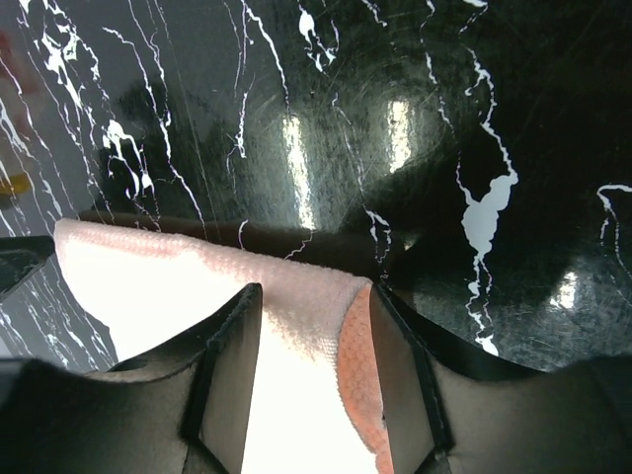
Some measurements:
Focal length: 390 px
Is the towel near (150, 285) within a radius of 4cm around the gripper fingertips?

no

